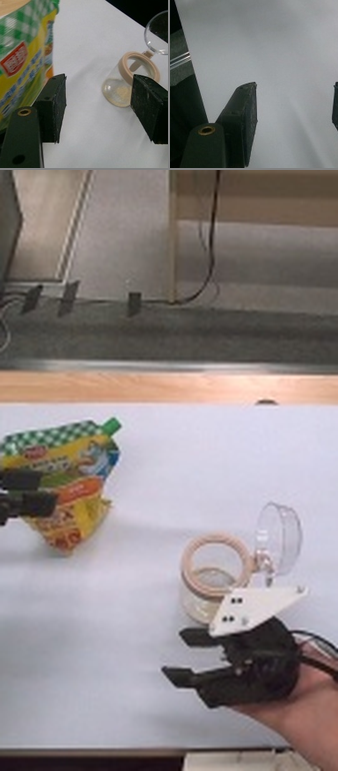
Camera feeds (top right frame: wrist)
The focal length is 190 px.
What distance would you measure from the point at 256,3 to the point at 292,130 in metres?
0.197

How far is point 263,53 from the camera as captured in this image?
229 mm

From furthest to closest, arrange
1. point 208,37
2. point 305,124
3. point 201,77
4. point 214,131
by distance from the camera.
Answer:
point 208,37 → point 201,77 → point 305,124 → point 214,131

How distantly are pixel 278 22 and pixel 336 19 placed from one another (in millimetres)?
73

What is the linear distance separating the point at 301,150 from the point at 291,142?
0.039ft

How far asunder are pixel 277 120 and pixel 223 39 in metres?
0.141

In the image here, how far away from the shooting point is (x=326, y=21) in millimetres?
224

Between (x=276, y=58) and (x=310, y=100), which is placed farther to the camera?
(x=276, y=58)

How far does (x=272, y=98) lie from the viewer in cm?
19.2

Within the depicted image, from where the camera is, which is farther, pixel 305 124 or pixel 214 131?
pixel 305 124

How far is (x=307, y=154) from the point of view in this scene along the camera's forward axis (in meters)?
0.153

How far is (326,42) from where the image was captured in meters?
0.207

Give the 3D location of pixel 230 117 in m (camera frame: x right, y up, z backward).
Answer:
(-0.009, -0.013, -0.074)

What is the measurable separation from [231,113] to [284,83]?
0.129 metres

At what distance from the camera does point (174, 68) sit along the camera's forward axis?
125.9cm

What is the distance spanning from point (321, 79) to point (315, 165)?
8.2cm

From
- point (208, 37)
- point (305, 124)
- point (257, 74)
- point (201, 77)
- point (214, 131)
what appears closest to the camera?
point (214, 131)

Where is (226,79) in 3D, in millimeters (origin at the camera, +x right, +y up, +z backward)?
(-30, 5, -226)

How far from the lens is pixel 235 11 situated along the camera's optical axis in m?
0.288

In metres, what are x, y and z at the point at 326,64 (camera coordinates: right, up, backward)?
(0.076, 0.020, -0.192)

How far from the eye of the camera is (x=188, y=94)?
0.929 feet

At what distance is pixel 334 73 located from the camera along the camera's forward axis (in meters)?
0.184

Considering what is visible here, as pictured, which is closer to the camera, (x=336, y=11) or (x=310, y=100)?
(x=310, y=100)
